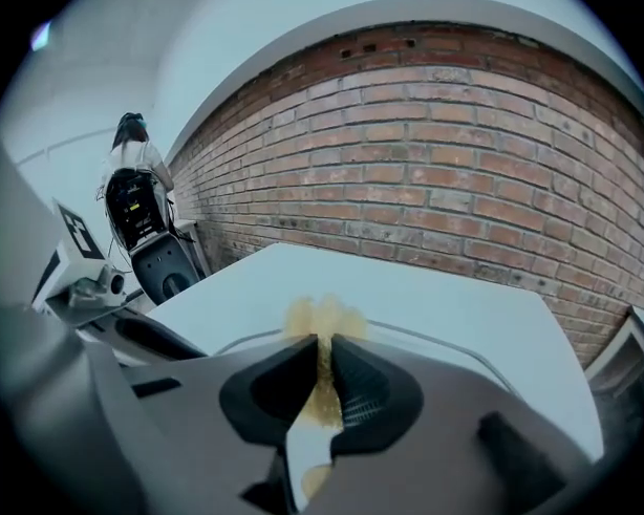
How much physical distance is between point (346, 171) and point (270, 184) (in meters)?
0.360

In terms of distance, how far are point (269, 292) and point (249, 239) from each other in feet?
2.229

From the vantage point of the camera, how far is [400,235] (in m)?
0.452

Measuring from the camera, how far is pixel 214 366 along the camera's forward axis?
53 mm

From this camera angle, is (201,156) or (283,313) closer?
(283,313)

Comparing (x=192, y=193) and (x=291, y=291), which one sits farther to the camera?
(x=192, y=193)

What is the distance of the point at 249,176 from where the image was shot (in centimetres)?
69.7

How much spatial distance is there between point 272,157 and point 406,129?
50.9cm

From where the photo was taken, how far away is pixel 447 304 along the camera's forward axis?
0.249m

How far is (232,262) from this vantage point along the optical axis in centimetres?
115.5

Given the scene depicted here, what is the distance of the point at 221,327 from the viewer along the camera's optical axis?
0.236 m

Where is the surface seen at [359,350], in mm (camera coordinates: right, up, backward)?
(22, -55, -84)

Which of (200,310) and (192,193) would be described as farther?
(192,193)

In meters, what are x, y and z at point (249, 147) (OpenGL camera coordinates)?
(-0.345, 0.520, -0.624)

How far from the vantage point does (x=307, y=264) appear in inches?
16.52

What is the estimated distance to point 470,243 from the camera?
34.9 cm

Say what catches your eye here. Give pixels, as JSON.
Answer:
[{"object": "sponge", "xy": [320, 318]}]

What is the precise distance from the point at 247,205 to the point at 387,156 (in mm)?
712
